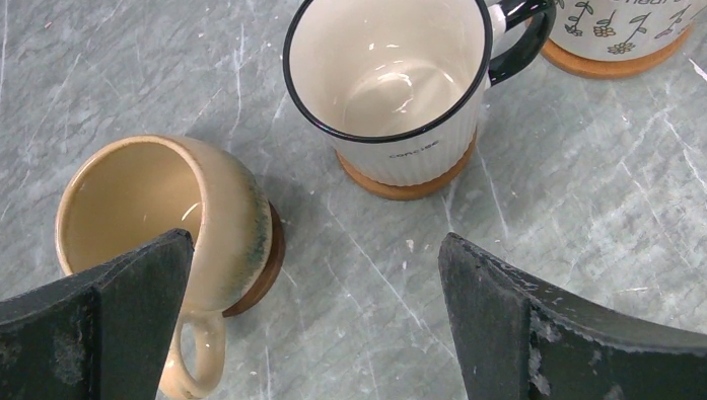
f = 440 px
Q1. depth check: pixel column 514, row 1 vs pixel column 235, row 16, which is farther
A1. pixel column 235, row 16

Q2. depth check: pixel column 423, row 346 vs pixel column 63, row 217, which is farther
A2. pixel column 423, row 346

Q3. depth check: pixel column 685, row 234 vs pixel column 417, row 135, which is farther
A3. pixel column 685, row 234

Q4. What depth does the camera see pixel column 632, row 26 at? In inches, please. No need to be exact. Just the number.
A4. 9

Q5. Between pixel column 417, row 135 and pixel column 423, row 346, what's the distance? In inches, please. No need to be exact. Just the number.
A5. 5

Q6. If I drew a straight line from pixel column 514, row 1 to pixel column 63, row 217, how long would it be? In inches, please. No need to be exact. Just the number.
A6. 9

